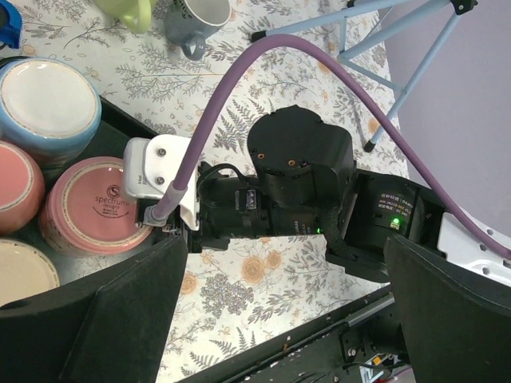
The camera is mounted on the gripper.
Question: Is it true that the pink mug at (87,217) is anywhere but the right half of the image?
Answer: yes

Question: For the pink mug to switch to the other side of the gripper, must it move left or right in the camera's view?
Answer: right

